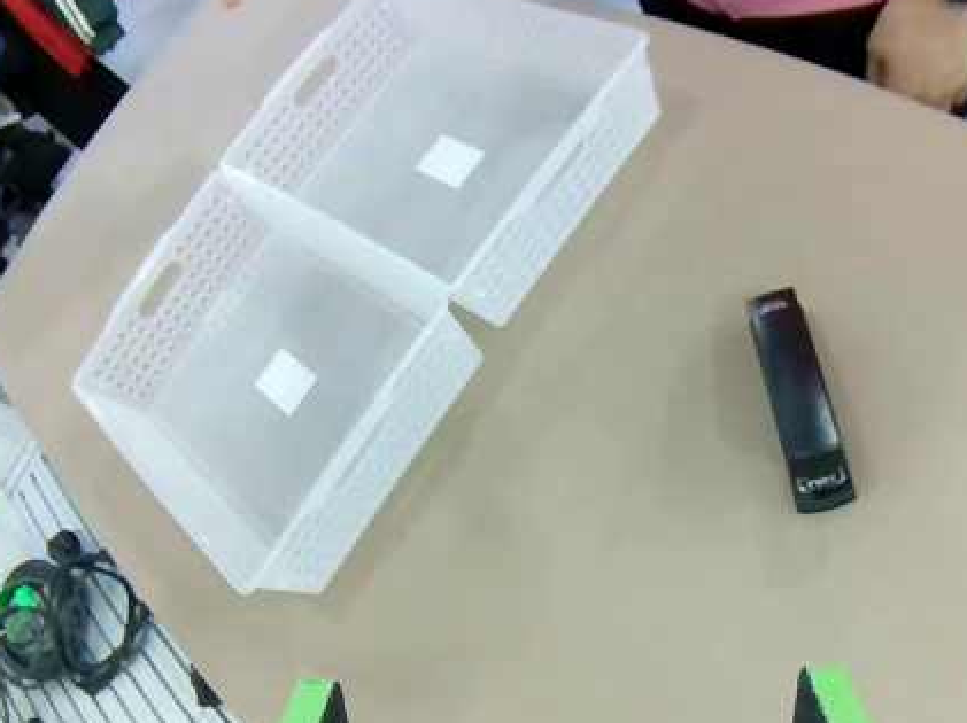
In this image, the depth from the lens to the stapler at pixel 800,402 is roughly 16.2 inches.
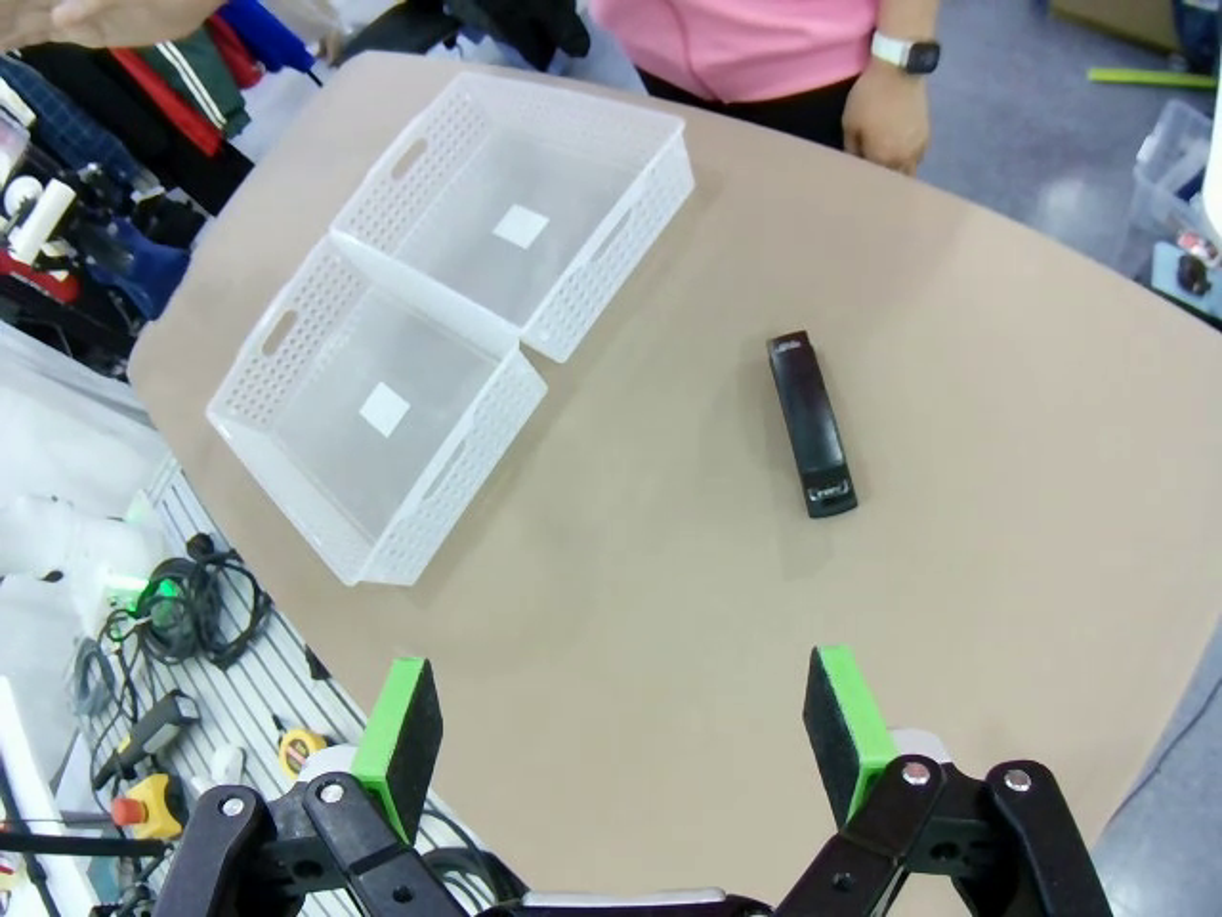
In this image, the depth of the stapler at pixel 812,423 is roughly 16.2 inches.
